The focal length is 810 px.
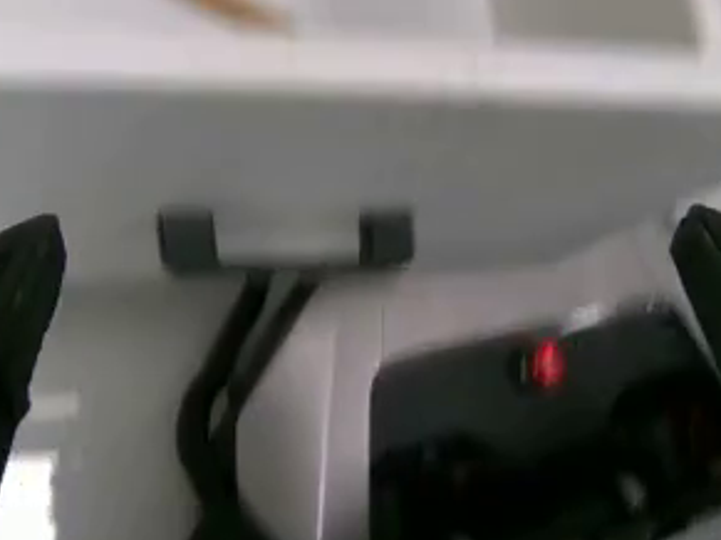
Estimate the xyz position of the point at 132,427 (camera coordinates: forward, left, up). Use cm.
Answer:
(57.0, 16.5, -11.3)

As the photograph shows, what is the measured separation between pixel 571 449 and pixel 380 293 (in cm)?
19.0

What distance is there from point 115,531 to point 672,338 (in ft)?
1.439

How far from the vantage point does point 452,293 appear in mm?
556

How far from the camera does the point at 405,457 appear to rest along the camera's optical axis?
531 mm

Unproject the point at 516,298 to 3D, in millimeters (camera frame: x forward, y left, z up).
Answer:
(580, -109, -21)

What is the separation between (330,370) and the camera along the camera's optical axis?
1.634 ft

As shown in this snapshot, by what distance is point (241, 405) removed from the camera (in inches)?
19.68

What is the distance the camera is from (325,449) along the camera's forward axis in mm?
487

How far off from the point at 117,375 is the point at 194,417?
0.095 m

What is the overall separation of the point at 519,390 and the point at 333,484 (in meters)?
0.164

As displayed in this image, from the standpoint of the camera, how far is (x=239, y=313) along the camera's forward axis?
0.584 meters

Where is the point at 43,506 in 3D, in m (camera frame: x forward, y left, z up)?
(0.539, 0.218, -0.163)

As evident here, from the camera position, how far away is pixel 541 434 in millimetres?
581

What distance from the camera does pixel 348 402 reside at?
0.498 m

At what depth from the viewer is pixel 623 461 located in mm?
605
